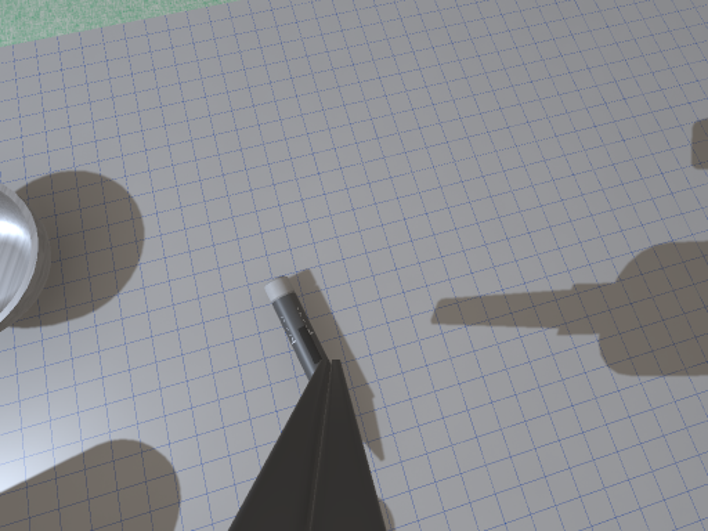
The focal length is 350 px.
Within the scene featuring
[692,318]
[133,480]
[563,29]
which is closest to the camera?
[133,480]

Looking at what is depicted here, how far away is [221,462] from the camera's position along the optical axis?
0.167 meters

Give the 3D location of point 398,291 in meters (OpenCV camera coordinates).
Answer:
(0.024, 0.014, 0.187)

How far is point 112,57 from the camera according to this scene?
21.2 cm

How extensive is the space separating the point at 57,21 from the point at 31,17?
0.070m

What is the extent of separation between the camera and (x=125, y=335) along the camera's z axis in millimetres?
178

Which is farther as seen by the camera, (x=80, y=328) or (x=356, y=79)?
(x=356, y=79)

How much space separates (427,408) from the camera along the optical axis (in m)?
0.175

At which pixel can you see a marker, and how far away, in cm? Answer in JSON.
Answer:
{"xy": [296, 324], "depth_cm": 16.9}

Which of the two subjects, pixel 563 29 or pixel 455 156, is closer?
pixel 455 156

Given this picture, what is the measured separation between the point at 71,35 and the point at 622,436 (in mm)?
381

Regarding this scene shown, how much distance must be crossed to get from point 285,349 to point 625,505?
7.07 inches

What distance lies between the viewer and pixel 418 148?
20.6 centimetres

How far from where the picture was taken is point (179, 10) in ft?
3.109

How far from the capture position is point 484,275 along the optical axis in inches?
7.51

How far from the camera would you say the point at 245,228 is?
0.192 m

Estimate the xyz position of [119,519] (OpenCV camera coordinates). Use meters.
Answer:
(-0.106, 0.115, 0.160)

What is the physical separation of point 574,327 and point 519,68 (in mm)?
159
